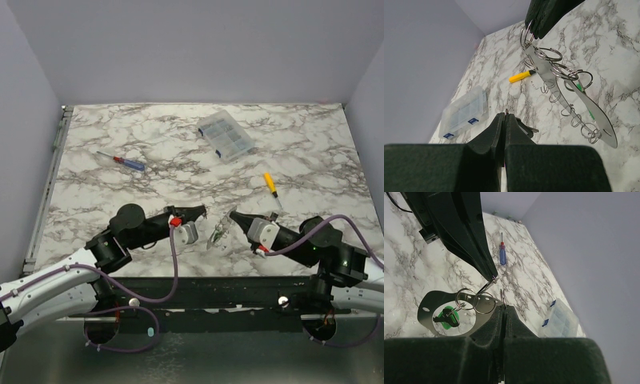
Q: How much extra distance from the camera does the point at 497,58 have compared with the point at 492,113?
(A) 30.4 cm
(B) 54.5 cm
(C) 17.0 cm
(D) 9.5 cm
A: C
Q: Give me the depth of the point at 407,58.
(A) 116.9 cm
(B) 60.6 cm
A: B
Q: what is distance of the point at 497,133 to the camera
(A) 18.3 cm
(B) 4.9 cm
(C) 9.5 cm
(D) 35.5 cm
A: C
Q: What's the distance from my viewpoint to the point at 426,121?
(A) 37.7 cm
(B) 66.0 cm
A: B
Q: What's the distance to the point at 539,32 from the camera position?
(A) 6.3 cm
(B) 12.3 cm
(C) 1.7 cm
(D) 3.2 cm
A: B
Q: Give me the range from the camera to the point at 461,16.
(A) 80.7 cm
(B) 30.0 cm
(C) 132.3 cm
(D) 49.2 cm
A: A
